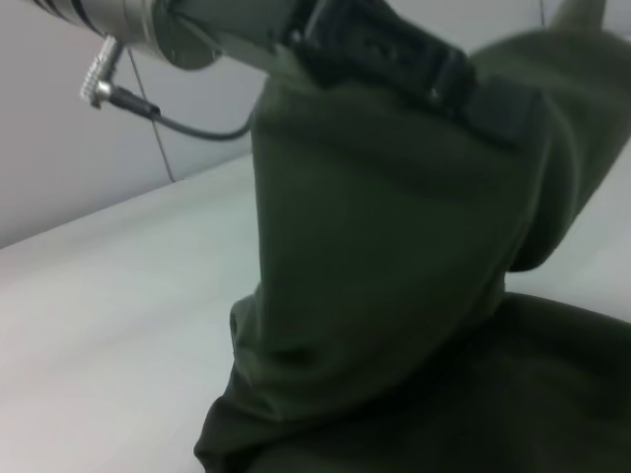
1. What's the range from the camera to point column 69, row 195, in mm? Digits only.
859
2. What's the depth to point column 199, row 181, in mm? Digits only.
893
3. depth from camera for point column 200, row 76
[mm] Digits only.
900
4. Estimate how far from the lens point column 215, row 89 is. [mm] Digits only.
917
5. how far away is point column 200, row 76 from point column 199, row 181
[mm] Digits only.
145
6. Taking point column 133, row 404 as the reference, how far behind it is point column 220, row 211 in depth, in mm? Digits only.
314
7. How far is point column 220, row 211 located from point column 215, row 89, in mm? Digits only.
237
